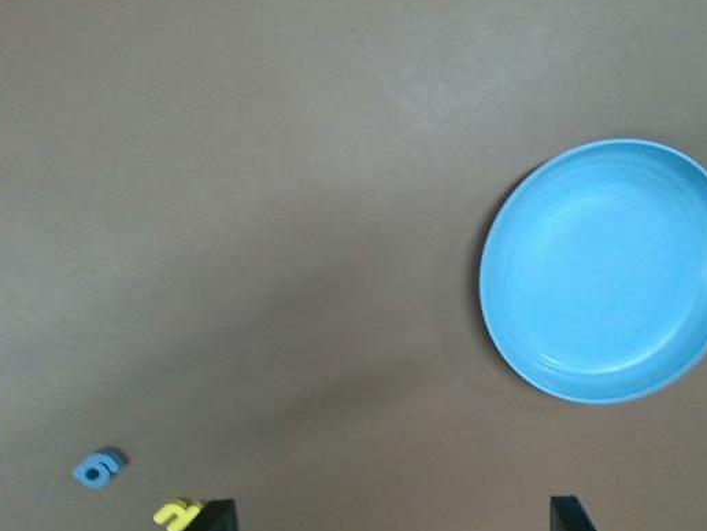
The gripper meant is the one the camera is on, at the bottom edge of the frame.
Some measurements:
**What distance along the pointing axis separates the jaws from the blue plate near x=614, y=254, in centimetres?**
Approx. 24.8 cm.

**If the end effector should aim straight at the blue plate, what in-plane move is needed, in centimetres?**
Right 15.3 cm, up 7.5 cm.

